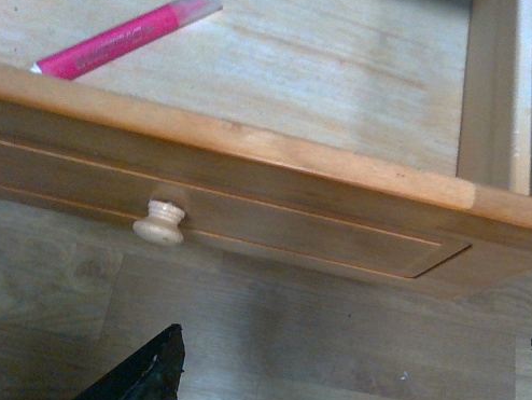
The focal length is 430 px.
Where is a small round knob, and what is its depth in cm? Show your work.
Location: (158, 229)
Edge pixels: (155, 243), (163, 202)
Size in the image = √((163 − 155)² + (243 − 202)²) = 42 px
Physical size ≈ 2.1 cm
Depth = focal length × physical size / size in the image = 430 × 2.1 / 42 = 21.5 cm
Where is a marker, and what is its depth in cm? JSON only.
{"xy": [84, 56], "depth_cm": 26.3}
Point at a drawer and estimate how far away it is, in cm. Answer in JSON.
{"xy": [335, 125], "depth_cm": 28.9}
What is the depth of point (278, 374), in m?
0.51
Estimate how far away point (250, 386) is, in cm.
50.4
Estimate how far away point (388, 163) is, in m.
0.16
